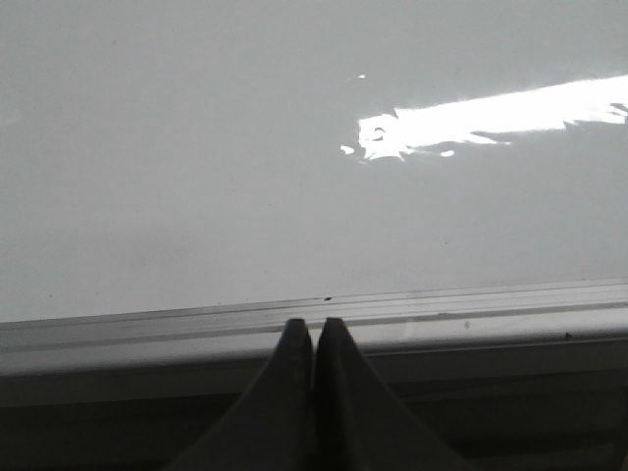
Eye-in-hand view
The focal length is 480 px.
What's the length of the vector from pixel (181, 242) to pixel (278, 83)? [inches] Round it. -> approx 3 inches
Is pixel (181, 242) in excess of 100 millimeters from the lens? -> Yes
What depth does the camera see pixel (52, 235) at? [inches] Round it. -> The camera is 8 inches from pixel (52, 235).
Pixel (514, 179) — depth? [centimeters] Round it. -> 19 centimeters from the camera.
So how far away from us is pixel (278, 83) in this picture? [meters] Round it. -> Its depth is about 0.21 meters.
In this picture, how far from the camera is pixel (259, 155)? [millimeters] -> It's 198 millimeters away.
